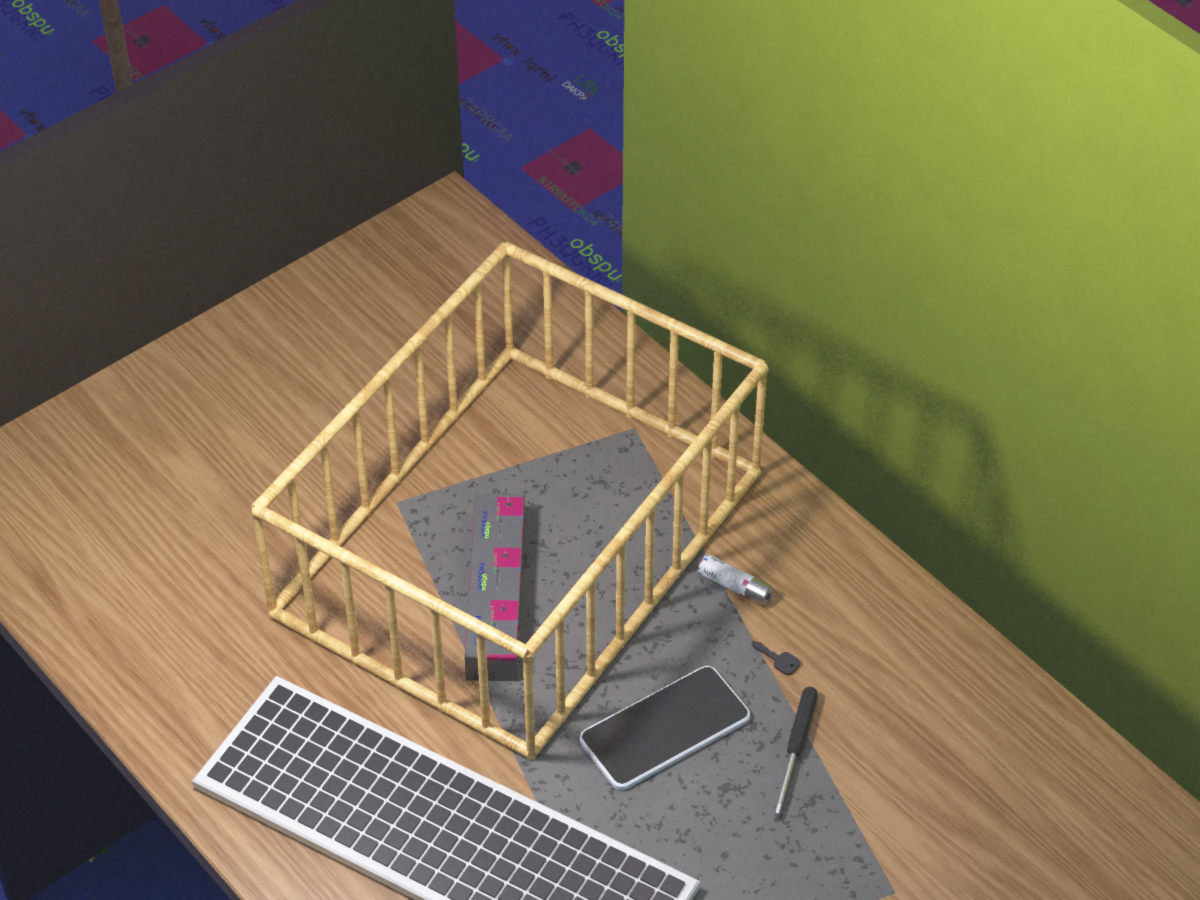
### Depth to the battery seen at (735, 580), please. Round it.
2.4 m

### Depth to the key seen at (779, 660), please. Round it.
2.4 m

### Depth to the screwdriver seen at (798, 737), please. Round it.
2.3 m

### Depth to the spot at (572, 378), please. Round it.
2.6 m

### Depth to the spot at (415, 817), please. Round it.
2.2 m

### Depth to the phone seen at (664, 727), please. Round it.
2.3 m

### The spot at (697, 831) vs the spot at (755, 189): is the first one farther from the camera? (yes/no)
no

